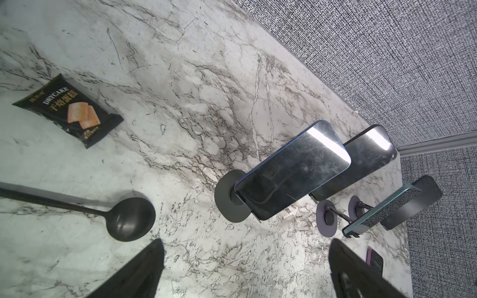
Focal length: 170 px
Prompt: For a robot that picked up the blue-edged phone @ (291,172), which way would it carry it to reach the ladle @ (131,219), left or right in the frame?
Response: left

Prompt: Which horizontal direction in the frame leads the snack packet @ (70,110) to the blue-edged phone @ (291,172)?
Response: right

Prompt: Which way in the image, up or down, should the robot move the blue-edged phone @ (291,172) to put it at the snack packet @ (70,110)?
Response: up

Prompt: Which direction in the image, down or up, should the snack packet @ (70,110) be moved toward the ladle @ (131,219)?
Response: down

